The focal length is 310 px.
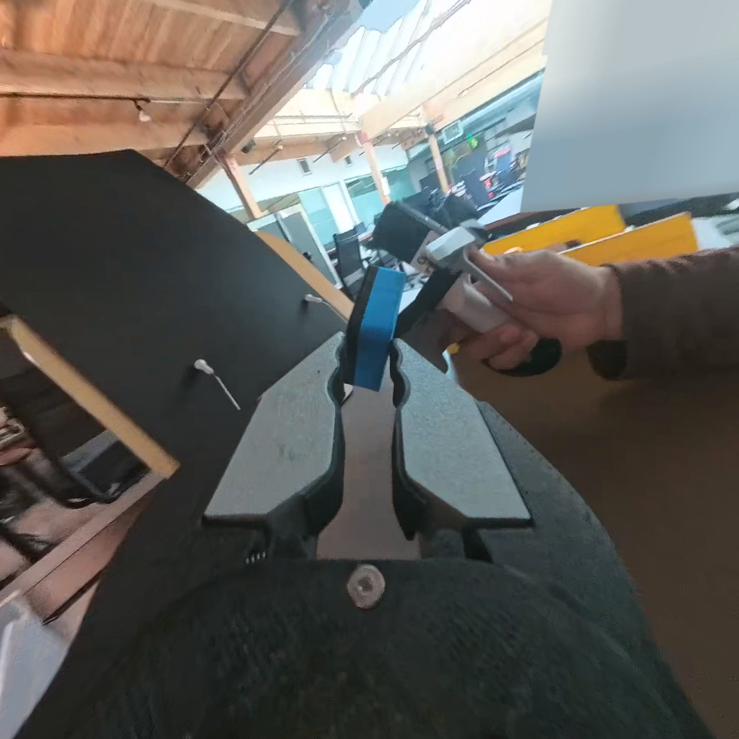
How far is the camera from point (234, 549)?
58mm

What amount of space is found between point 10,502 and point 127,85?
4.293 metres

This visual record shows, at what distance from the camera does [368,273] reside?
15.4 cm

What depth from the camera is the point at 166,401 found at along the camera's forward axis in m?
0.288

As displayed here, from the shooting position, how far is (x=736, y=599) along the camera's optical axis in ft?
0.481

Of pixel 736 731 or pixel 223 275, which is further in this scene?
pixel 223 275

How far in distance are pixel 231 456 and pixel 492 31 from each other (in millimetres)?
7066

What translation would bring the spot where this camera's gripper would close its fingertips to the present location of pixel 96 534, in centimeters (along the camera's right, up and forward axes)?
(-37.7, -24.2, 27.5)

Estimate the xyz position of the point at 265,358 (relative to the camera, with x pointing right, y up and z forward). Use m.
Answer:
(-0.122, 0.013, 0.362)

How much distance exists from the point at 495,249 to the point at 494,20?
257.27 inches

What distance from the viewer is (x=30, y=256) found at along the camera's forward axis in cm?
30.4

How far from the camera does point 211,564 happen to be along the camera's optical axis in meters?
0.056

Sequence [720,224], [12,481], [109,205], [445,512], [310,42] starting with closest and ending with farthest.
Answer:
1. [445,512]
2. [109,205]
3. [720,224]
4. [12,481]
5. [310,42]

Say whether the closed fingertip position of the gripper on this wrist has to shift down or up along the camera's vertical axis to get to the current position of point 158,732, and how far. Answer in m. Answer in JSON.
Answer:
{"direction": "down", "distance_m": 0.058}

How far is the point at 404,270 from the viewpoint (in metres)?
4.122

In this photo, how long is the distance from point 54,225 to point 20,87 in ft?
14.434

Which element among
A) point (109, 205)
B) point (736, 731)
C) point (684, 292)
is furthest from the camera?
point (109, 205)

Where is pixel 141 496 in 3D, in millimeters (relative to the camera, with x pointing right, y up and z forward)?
(-347, -193, 471)

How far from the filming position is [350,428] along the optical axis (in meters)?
0.407

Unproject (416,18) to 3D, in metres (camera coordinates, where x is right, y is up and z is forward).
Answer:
(0.709, 5.283, 4.664)

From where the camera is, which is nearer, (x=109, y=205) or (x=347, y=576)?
(x=347, y=576)

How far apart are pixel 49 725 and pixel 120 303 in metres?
0.367

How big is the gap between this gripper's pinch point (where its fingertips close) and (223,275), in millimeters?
328

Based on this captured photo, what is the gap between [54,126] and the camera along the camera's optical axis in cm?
380.1

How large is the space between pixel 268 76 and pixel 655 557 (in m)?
5.949

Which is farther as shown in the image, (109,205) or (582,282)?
(109,205)

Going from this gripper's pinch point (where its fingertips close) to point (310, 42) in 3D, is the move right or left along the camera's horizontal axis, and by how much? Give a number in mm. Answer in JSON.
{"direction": "left", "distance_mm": 701}
